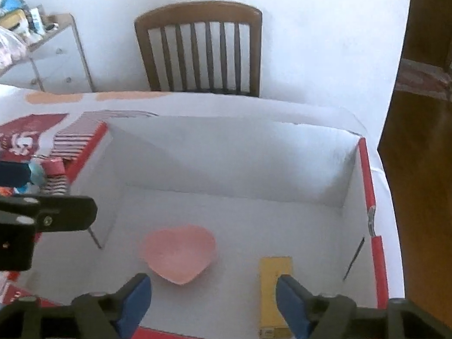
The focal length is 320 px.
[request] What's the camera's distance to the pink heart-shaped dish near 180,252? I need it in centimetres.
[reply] 31.3 cm.
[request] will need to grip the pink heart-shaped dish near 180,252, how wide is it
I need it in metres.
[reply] 0.072 m.
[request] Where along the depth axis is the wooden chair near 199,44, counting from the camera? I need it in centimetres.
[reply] 107.6 cm.
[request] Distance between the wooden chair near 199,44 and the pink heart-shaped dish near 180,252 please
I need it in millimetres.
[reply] 996 mm.
